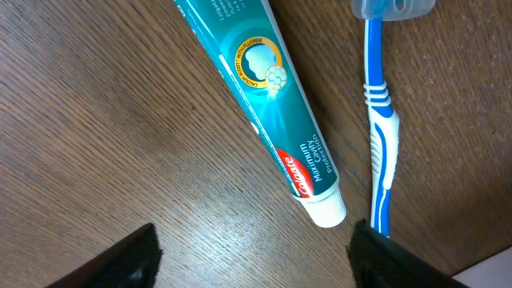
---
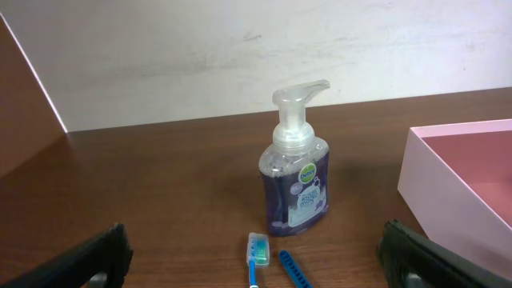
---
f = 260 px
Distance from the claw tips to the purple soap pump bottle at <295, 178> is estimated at 169 millimetres.
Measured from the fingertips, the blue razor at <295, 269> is 189 millimetres away.
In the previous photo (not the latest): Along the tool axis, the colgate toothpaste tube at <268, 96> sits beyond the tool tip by 12 millimetres.
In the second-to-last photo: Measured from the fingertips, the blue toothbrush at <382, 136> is 65 millimetres away.
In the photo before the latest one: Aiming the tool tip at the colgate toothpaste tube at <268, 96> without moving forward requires 5 millimetres to the right and 49 millimetres up.
